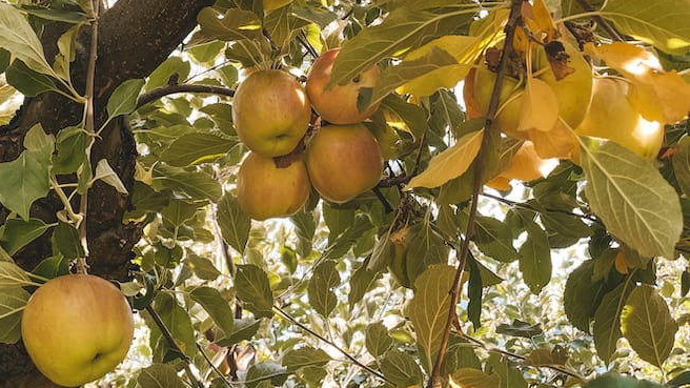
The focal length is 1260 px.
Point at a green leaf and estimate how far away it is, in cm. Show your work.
Pixel: (431, 307)
Endpoints: (427, 366), (437, 265)
Size in the image = √((437 - 427)² + (366 - 265)²) = 101 px
Real size ≈ 7.2 cm
Depth = focal length × real size / size in the image = 1260 × 7.2 / 101 = 89.8 cm
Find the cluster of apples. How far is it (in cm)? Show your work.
Pixel: (289, 145)
Endpoints: (245, 212), (373, 67)
Size in the image = √((373 - 245)² + (212 - 67)²) = 193 px
Real size ≈ 15.9 cm
Depth = focal length × real size / size in the image = 1260 × 15.9 / 193 = 103.8 cm
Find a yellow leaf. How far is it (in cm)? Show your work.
Pixel: (449, 162)
Endpoints: (408, 187), (484, 131)
Size in the image = √((484 - 408)² + (187 - 131)²) = 94 px
Real size ≈ 6.1 cm
Depth = focal length × real size / size in the image = 1260 × 6.1 / 94 = 81.8 cm
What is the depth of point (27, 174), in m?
0.875
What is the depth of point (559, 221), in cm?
118.9
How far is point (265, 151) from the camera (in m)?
1.052
